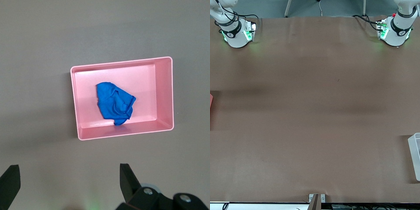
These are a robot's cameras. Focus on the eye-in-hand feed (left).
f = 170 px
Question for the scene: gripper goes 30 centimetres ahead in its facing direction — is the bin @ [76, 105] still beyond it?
Yes
